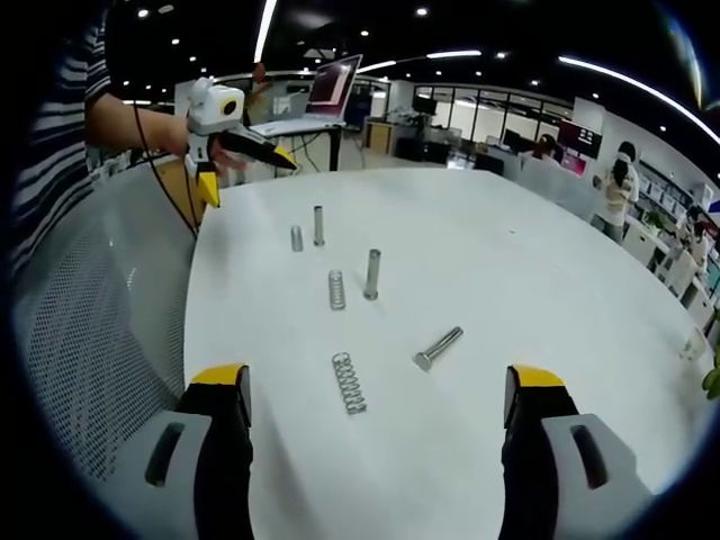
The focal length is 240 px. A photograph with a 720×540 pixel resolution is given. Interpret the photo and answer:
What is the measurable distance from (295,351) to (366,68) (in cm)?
678.7

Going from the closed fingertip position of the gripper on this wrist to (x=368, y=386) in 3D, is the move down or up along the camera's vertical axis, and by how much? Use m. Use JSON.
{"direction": "down", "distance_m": 0.035}

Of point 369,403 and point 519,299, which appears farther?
point 519,299

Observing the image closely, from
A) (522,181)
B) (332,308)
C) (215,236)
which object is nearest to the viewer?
(332,308)

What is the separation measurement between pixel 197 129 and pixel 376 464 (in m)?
0.384

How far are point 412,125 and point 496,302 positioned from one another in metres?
5.345

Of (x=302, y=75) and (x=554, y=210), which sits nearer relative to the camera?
(x=554, y=210)

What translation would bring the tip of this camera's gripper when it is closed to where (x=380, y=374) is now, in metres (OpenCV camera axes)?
(0.006, 0.028, 0.061)

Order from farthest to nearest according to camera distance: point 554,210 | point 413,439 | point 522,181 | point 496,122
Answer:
point 496,122 > point 522,181 > point 554,210 > point 413,439

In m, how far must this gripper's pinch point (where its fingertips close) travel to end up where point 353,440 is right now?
0.065

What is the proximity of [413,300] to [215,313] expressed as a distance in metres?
0.225

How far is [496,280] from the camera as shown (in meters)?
0.307

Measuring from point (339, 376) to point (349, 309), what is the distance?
0.259 ft

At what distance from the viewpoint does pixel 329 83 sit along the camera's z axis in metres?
0.668

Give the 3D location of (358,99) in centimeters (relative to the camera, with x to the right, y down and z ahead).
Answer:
(-25.9, -409.6, 478.6)

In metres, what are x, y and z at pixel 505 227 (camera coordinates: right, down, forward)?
(0.309, -0.089, 0.472)

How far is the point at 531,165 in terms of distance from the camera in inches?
36.03

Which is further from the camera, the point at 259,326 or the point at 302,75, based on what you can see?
the point at 302,75

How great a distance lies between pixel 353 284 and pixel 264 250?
14.9cm

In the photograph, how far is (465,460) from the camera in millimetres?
121

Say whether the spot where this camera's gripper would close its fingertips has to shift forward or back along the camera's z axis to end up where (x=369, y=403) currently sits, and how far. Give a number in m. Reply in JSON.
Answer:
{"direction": "forward", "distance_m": 0.038}

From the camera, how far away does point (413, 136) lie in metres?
4.635

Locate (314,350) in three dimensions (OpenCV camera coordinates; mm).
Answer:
(-49, 75, 201)

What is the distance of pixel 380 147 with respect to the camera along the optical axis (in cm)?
487.5

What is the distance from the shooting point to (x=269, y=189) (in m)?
0.554

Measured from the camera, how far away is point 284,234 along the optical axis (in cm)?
36.7

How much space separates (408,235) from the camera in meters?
0.392
